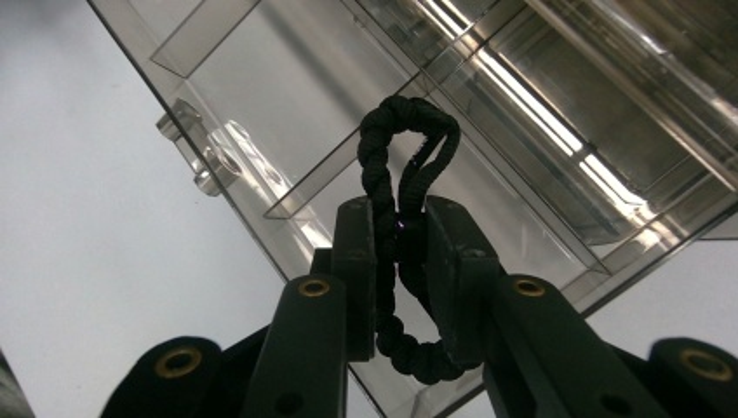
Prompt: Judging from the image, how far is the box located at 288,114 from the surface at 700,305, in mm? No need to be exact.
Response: around 213 millimetres

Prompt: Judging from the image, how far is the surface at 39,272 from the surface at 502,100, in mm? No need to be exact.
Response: around 288 millimetres

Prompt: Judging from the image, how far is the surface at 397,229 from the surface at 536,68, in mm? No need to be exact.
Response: around 138 millimetres

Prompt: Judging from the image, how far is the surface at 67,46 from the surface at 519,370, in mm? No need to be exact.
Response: around 312 millimetres

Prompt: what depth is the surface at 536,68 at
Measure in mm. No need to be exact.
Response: around 185 millimetres

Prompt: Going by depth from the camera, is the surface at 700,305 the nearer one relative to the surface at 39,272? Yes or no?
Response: yes

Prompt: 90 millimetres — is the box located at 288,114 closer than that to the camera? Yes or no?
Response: no

